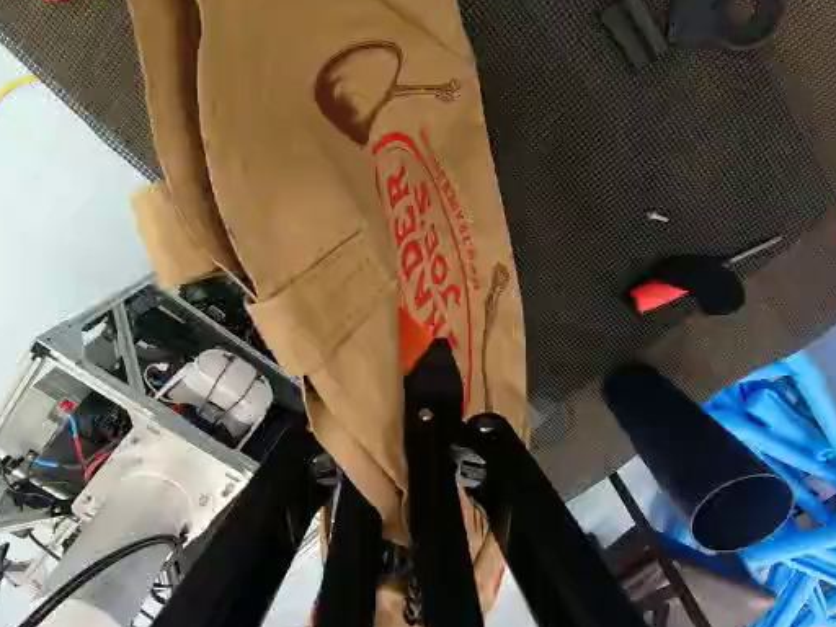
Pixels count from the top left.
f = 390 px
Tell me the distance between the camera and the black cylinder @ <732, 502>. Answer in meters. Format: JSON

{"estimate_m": 0.345}

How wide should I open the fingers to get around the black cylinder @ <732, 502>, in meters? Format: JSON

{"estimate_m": 0.075}

